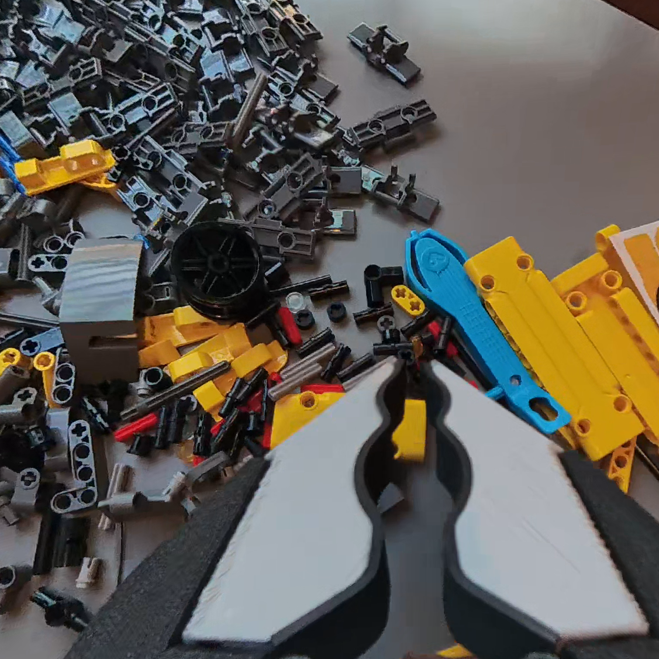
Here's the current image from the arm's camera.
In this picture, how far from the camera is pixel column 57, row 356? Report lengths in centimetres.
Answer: It's about 19.7 centimetres away.
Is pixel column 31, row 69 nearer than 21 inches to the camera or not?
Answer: Yes.
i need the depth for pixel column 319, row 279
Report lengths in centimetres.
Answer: 20.1 centimetres, roughly.
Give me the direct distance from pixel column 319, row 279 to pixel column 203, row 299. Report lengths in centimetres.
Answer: Around 4.6 centimetres.
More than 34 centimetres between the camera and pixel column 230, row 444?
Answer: No.
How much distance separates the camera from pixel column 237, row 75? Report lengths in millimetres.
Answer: 249 millimetres.
